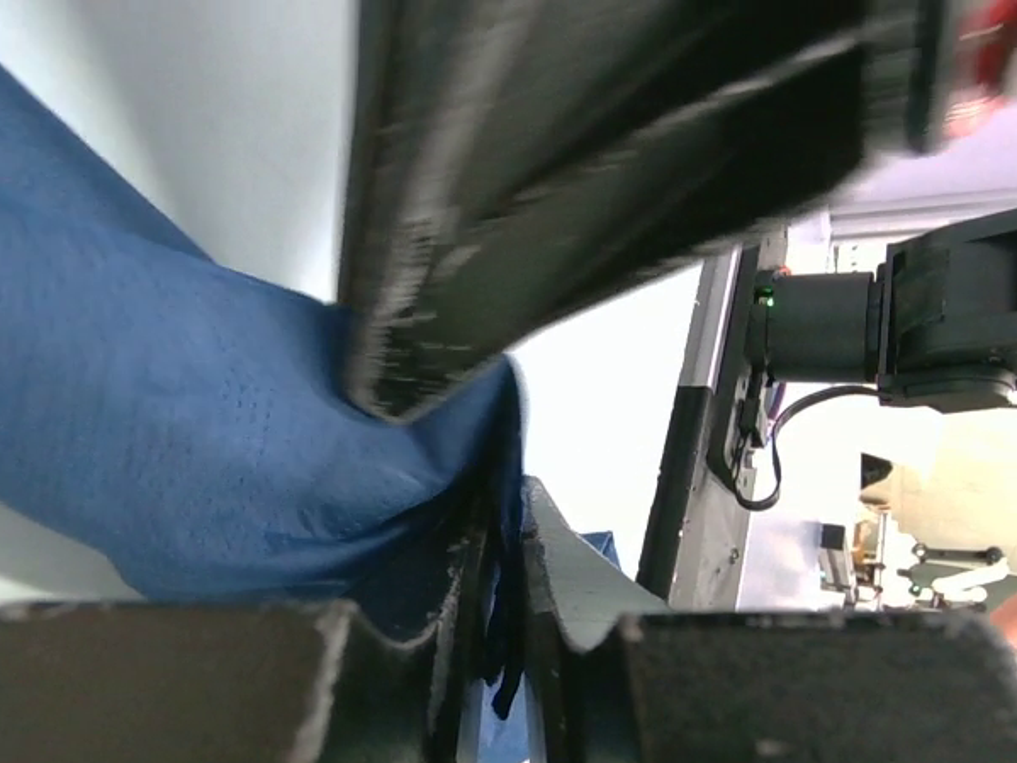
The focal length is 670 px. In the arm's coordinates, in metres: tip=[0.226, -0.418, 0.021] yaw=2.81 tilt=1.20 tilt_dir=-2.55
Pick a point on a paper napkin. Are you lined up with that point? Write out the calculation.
Paper napkin: at (163, 444)
Spot straight below the gripper: (445, 486)
Offset right in the picture ≈ -0.076 m
Offset up in the picture ≈ 0.016 m
Picture right, in the arm's axes = (cos(yaw), sin(yaw)) = (cos(2.81), sin(2.81)) = (-0.946, 0.326)
Picture up, in the arm's axes = (-sin(yaw), cos(yaw)) = (-0.326, -0.946)
Move = offset right * picture right + offset up * picture up = -0.076 * (-0.946, 0.326) + 0.016 * (-0.326, -0.946) = (0.067, -0.040) m
Goal = tip + move = (0.226, -0.418) + (0.067, -0.040) = (0.293, -0.458) m
Length of the move = sqrt(0.067^2 + (-0.040)^2) = 0.078 m
Lined up (within 0.02 m)? 0.078 >= 0.02, so no
